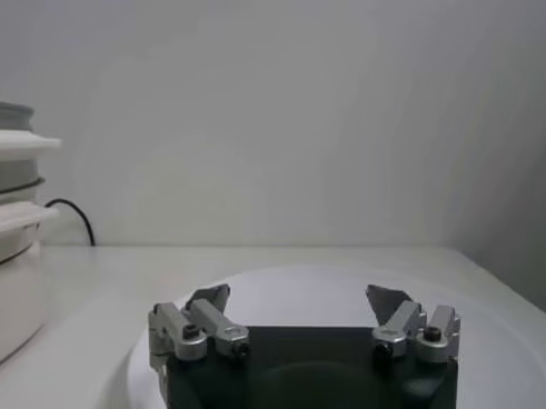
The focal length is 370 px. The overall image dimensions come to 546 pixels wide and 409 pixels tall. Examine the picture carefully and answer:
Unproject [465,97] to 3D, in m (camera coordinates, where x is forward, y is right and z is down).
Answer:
(0.592, 0.319, -0.177)

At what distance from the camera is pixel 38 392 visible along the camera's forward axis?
288 millimetres

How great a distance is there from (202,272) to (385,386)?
43.8 centimetres

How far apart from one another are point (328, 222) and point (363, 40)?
30.6cm

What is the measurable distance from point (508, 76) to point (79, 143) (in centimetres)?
72.8

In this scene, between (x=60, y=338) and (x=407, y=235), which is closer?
(x=60, y=338)

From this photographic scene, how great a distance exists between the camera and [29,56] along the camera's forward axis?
2.002 ft

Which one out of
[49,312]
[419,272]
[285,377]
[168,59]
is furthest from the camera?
[168,59]

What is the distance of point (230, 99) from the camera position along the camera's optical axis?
606 mm

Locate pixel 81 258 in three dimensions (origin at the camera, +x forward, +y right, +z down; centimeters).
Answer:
(60.4, -31.5, 8.9)

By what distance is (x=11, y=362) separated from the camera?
1.068ft

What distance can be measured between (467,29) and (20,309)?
2.293 feet

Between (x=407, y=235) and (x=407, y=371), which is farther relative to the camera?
(x=407, y=235)

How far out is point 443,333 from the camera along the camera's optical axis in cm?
14.7

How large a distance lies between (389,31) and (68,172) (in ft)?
1.940

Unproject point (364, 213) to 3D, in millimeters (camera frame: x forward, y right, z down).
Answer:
(641, 162, 17)

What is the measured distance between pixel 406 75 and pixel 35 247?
56.9 cm

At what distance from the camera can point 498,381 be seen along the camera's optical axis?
0.274 m

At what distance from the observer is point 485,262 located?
65.3 centimetres

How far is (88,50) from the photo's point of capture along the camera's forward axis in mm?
603

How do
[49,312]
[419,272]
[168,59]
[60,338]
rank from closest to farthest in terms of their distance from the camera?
[60,338]
[49,312]
[419,272]
[168,59]

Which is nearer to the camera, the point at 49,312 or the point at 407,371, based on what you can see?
the point at 407,371

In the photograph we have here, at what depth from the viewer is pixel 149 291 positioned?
473 mm
